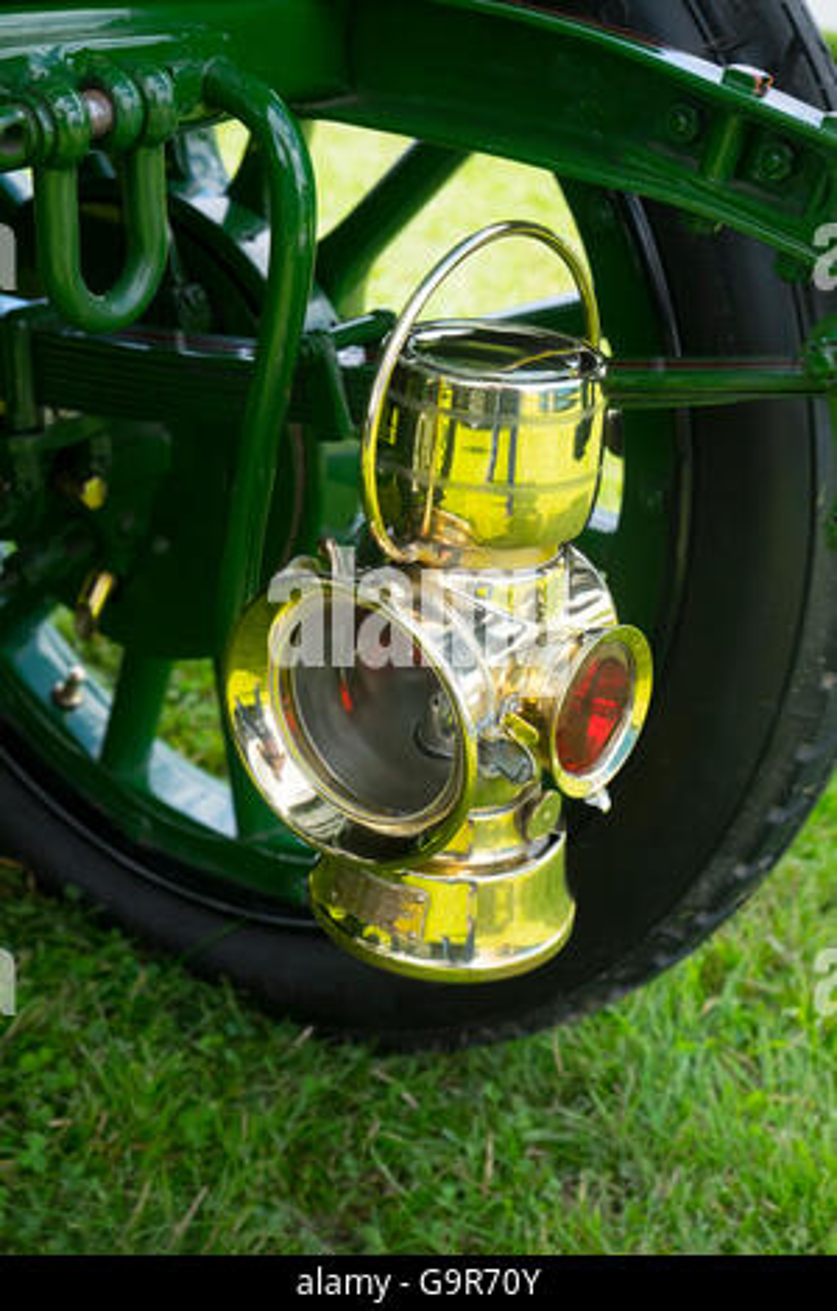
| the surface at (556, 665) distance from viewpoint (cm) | 92.7 |
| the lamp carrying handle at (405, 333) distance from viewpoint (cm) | 90.2 |
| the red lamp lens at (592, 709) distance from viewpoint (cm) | 95.3 |
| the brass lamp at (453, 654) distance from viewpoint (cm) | 89.8 |
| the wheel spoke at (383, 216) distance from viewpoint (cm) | 128.4 |
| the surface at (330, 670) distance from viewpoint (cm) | 97.4 |
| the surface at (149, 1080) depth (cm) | 129.8 |
